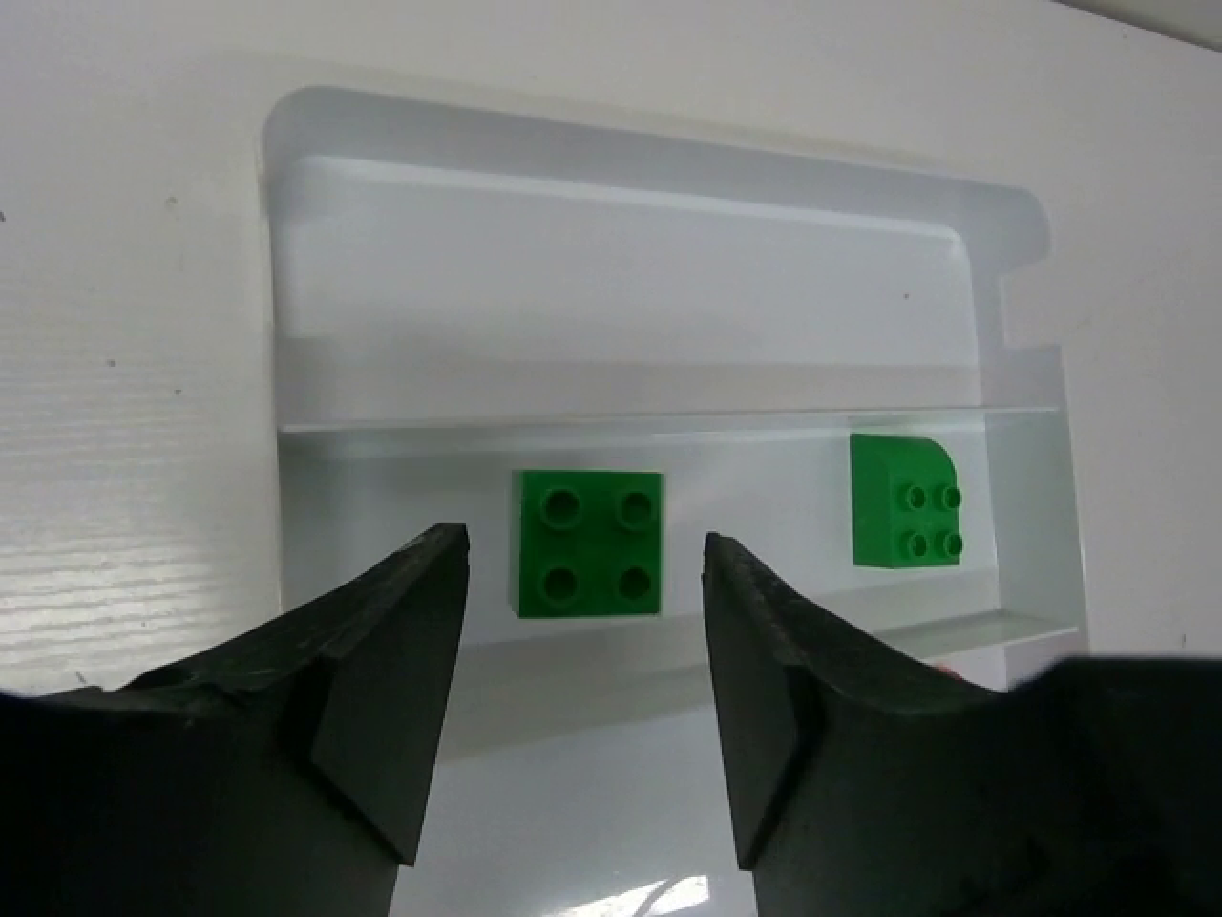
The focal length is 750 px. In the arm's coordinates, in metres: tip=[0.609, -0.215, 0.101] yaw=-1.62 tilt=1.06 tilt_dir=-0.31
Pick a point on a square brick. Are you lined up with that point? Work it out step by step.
Square brick: pixel (589, 543)
Going straight down, the gripper lands at: (482, 551)
Gap right in the picture ≈ 0.024 m
Gap up in the picture ≈ 0.002 m
Picture right, in the arm's axes = (cos(yaw), sin(yaw)) = (cos(-1.62), sin(-1.62)) = (-0.049, -0.999)
Picture up, in the arm's axes = (-sin(yaw), cos(yaw)) = (0.999, -0.049)
Move = gap right × picture right + gap up × picture up = 0.024 × (-0.049, -0.999) + 0.002 × (0.999, -0.049) = (0.001, -0.024) m
Target = tip + move = (0.609, -0.215) + (0.001, -0.024) = (0.610, -0.239) m
Length of the move = √(0.001² + (-0.024)²) = 0.024 m
Lined up (within 0.02 m)? 0.024 ≥ 0.02, so no
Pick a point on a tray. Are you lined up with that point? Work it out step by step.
Tray: pixel (648, 213)
Going straight down, the gripper lands at: (482, 551)
Gap right in the picture ≈ 0.051 m
Gap up in the picture ≈ 0.111 m
Picture right, in the arm's axes = (cos(yaw), sin(yaw)) = (cos(-1.62), sin(-1.62)) = (-0.049, -0.999)
Picture up, in the arm's axes = (-sin(yaw), cos(yaw)) = (0.999, -0.049)
Move = gap right × picture right + gap up × picture up = 0.051 × (-0.049, -0.999) + 0.111 × (0.999, -0.049) = (0.108, -0.056) m
Target = tip + move = (0.609, -0.215) + (0.108, -0.056) = (0.717, -0.271) m
Length of the move = √(0.108² + (-0.056)²) = 0.122 m
Lined up (within 0.02 m)? 0.122 ≥ 0.02, so no
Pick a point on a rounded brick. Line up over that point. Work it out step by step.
Rounded brick: pixel (907, 501)
Going straight down, the gripper lands at: (482, 551)
Gap right in the picture ≈ 0.138 m
Gap up in the picture ≈ 0.018 m
Picture right, in the arm's axes = (cos(yaw), sin(yaw)) = (cos(-1.62), sin(-1.62)) = (-0.049, -0.999)
Picture up, in the arm's axes = (-sin(yaw), cos(yaw)) = (0.999, -0.049)
Move = gap right × picture right + gap up × picture up = 0.138 × (-0.049, -0.999) + 0.018 × (0.999, -0.049) = (0.011, -0.139) m
Target = tip + move = (0.609, -0.215) + (0.011, -0.139) = (0.620, -0.354) m
Length of the move = √(0.011² + (-0.139)²) = 0.139 m
Lined up before the move (within 0.02 m)? 0.139 ≥ 0.02, so no
